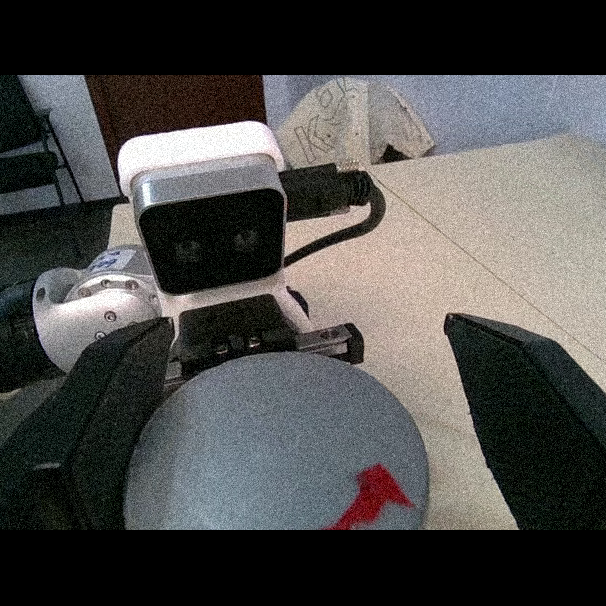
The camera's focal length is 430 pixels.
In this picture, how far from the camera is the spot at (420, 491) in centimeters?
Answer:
approximately 6.6 cm
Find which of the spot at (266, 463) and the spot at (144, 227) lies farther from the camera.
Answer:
the spot at (144, 227)
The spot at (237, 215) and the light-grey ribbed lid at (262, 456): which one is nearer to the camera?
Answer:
the light-grey ribbed lid at (262, 456)
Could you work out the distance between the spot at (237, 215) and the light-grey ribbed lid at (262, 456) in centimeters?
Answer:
approximately 7.1 cm
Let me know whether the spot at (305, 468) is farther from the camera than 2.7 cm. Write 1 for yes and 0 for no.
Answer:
1
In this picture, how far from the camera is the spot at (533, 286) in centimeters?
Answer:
approximately 42.9 cm
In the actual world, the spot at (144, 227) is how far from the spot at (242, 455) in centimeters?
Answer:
approximately 7.1 cm
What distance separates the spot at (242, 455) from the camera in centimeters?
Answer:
approximately 7.0 cm
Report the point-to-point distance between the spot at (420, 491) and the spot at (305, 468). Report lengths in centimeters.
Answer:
approximately 1.7 cm
